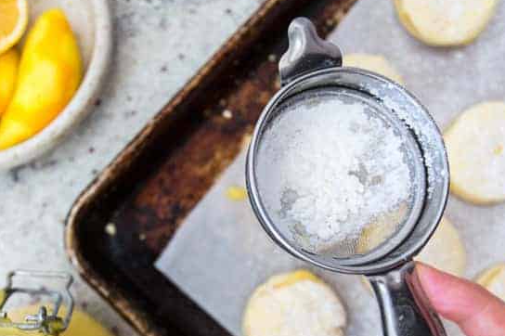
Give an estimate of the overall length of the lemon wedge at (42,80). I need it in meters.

approx. 0.065 meters

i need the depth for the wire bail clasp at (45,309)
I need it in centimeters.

approx. 41.7 centimeters

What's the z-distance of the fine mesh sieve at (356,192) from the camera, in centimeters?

approx. 40.2 centimeters

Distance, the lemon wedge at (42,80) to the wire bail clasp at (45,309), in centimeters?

approx. 11.4 centimeters

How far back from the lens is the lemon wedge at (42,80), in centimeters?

approx. 47.4 centimeters

